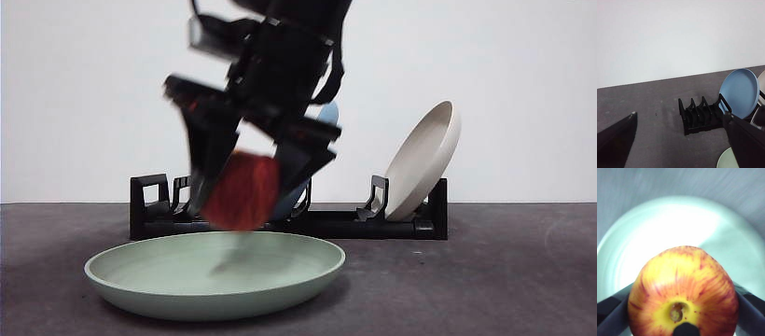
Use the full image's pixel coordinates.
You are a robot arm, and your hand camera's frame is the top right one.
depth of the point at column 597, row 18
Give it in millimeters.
The point at column 597, row 18 sits about 719 mm away.
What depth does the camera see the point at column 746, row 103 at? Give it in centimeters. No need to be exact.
56 cm.
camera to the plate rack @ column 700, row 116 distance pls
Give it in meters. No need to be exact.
Its depth is about 0.62 m.
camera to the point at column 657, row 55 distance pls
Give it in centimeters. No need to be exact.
84 cm or so.
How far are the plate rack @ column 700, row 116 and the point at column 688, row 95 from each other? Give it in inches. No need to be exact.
7 in or so.
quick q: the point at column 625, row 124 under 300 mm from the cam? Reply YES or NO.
YES
